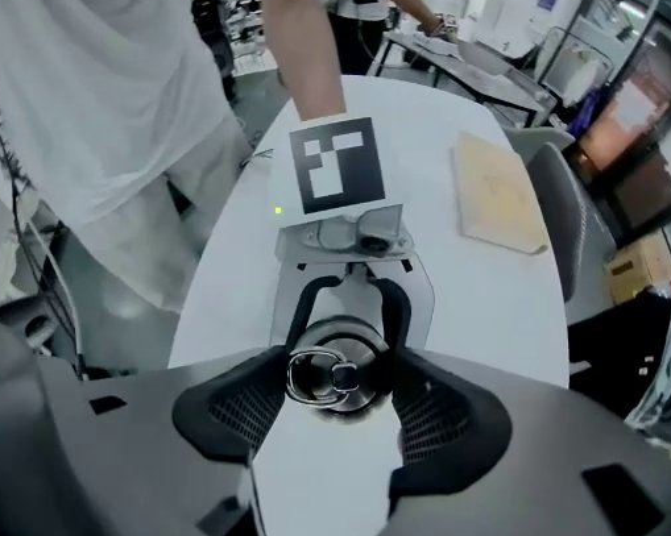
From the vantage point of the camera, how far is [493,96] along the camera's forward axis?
22.49 inches

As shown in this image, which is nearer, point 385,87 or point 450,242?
point 450,242

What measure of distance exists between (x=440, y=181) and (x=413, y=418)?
35.8 centimetres

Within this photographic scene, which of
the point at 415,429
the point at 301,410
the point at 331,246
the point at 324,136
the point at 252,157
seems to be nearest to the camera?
the point at 415,429

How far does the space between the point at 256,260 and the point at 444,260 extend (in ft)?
0.86

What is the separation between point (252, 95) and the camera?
174.8 centimetres

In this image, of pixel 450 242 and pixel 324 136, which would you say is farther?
pixel 450 242

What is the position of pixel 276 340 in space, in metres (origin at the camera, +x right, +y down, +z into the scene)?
(-0.043, 0.054, 0.139)

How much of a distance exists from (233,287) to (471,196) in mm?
378

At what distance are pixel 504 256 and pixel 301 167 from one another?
0.32m

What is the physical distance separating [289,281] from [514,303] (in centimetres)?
30.9

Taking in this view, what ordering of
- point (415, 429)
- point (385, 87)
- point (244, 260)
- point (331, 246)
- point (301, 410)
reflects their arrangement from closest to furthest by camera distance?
point (415, 429)
point (331, 246)
point (301, 410)
point (244, 260)
point (385, 87)

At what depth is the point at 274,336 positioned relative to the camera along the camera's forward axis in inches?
5.49

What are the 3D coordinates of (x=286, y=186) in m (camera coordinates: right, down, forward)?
(-0.029, -0.047, 0.108)

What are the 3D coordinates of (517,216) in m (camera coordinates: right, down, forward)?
(0.300, -0.080, 0.251)

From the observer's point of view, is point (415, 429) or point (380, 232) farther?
point (380, 232)

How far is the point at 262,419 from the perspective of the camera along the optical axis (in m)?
0.08

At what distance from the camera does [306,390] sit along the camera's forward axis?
0.09 metres

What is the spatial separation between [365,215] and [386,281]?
0.05m

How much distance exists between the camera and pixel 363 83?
452 millimetres

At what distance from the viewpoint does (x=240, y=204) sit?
0.957 ft

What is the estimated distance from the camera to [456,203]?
29.2 centimetres

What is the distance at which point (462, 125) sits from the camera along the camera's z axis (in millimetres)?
378
